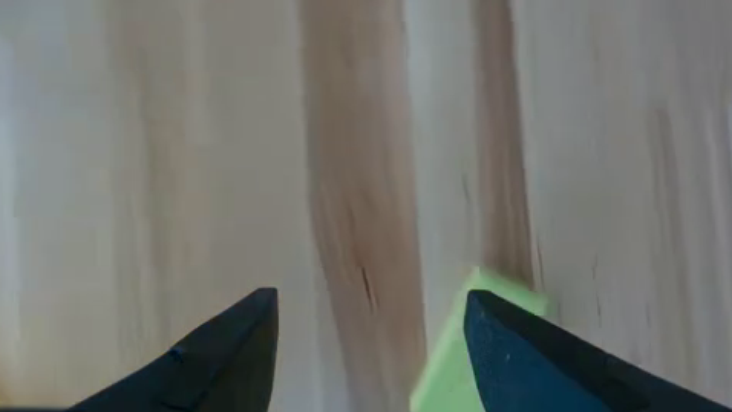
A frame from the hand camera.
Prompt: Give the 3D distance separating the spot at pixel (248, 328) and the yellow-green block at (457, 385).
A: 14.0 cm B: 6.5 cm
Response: A: 14.0 cm

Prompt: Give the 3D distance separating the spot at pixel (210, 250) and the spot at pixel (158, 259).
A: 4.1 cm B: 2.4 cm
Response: B: 2.4 cm

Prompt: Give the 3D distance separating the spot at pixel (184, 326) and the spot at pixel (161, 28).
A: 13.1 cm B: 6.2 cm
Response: A: 13.1 cm

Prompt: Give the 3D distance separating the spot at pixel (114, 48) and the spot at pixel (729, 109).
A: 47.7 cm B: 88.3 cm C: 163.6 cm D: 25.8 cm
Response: D: 25.8 cm

